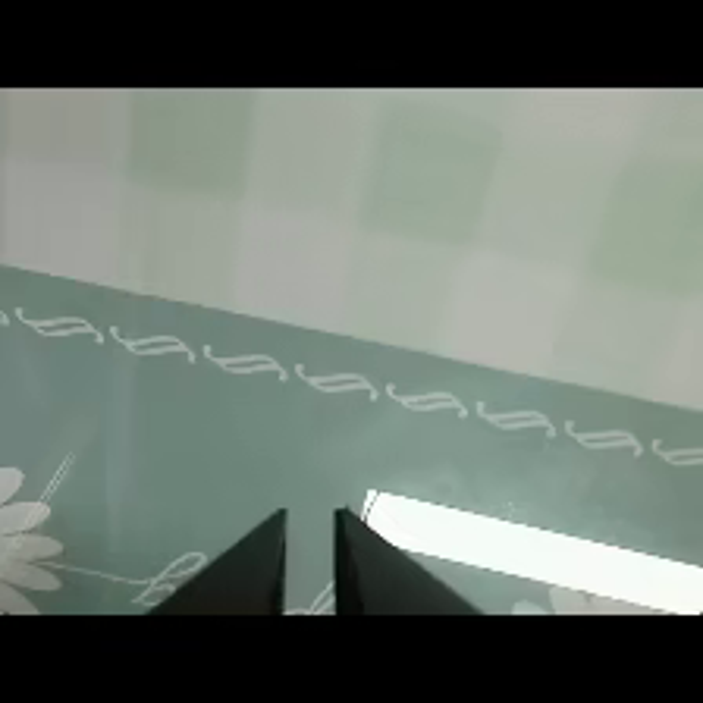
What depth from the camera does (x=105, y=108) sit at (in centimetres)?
23.7

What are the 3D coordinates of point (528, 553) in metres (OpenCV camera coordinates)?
(0.098, 0.071, 0.315)

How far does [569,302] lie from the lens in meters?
0.263

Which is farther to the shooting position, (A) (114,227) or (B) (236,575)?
(A) (114,227)

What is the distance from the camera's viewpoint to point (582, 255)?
254mm

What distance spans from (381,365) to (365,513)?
0.225 ft

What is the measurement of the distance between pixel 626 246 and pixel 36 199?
20.7cm

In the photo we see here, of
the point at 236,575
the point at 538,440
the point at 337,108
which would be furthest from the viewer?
the point at 538,440

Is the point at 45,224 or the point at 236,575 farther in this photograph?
the point at 45,224

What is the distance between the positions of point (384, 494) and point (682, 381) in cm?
12.4

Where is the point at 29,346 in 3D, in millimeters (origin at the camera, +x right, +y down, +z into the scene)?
(-108, -17, 282)

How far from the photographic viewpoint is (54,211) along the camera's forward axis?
255 millimetres

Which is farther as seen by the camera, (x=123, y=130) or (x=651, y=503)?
(x=651, y=503)

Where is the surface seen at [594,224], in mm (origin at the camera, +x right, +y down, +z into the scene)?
(100, -58, 248)

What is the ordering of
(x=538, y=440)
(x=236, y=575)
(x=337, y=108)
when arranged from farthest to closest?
1. (x=538, y=440)
2. (x=337, y=108)
3. (x=236, y=575)

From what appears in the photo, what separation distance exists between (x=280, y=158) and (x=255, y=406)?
0.096m

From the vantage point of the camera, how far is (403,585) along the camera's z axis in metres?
0.144

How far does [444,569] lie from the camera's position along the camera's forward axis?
0.321 meters

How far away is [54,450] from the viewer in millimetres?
300

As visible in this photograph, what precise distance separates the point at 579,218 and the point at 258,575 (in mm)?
174

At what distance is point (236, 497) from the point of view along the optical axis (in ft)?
0.995

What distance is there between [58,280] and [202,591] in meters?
0.167

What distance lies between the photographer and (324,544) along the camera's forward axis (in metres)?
0.311
